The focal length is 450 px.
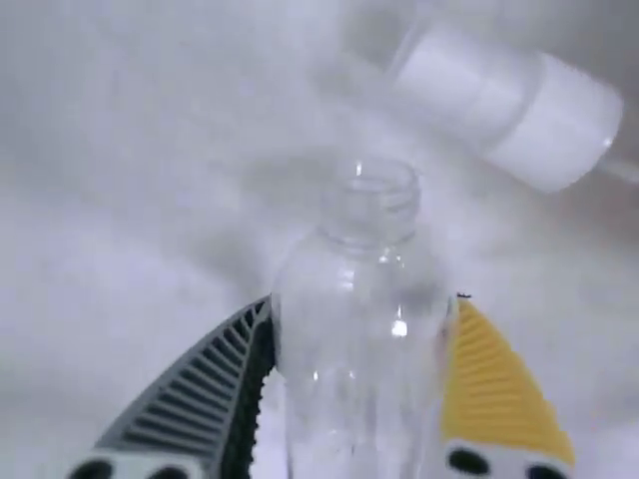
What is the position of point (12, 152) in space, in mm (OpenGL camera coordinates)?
(-78, 22, -113)

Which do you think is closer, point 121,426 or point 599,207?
point 121,426

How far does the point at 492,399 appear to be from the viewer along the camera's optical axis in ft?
0.297

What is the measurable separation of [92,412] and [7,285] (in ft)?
0.180

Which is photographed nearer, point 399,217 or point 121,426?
point 121,426

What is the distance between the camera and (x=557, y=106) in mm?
104

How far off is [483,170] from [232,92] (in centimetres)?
6.5

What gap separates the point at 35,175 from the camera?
0.116 m

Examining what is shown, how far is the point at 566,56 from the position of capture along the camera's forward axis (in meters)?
0.101

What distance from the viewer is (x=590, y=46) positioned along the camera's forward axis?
100mm

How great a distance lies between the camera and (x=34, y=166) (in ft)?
0.377

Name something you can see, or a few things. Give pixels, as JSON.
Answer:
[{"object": "open-necked bottle", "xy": [359, 349]}]

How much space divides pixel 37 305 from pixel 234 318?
6.8 centimetres

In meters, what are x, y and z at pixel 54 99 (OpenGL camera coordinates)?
(-0.063, 0.033, -0.107)

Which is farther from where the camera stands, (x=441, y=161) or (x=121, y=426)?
(x=441, y=161)

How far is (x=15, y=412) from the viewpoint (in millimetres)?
160

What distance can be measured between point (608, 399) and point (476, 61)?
0.416 feet

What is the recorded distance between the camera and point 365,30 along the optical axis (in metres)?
0.099
